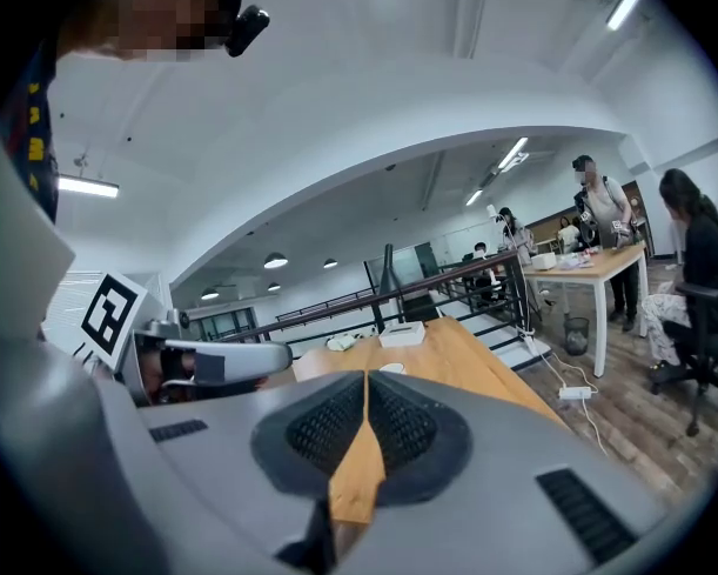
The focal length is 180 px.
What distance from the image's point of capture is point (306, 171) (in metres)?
1.509

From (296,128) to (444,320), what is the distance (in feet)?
7.729

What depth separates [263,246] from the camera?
530.0 cm

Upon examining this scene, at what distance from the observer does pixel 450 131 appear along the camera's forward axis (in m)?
1.159

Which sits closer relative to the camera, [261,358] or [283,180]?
[261,358]

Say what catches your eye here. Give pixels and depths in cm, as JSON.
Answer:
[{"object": "mug", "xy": [391, 367], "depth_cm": 48.3}]

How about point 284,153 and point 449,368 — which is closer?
point 449,368

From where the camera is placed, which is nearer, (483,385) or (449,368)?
(483,385)

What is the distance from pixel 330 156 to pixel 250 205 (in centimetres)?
101.9

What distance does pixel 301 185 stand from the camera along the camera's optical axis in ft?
5.001

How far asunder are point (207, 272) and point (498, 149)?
9.039 meters

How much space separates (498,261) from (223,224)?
2.942m

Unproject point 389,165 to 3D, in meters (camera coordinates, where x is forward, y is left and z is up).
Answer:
(1.478, -0.285, 1.173)

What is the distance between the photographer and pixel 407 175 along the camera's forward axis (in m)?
4.055

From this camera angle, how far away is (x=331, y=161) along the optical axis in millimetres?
1441

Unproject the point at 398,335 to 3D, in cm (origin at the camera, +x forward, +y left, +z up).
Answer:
(83.9, -19.5, -23.7)

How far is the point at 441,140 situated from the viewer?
1212mm

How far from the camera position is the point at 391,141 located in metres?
1.300
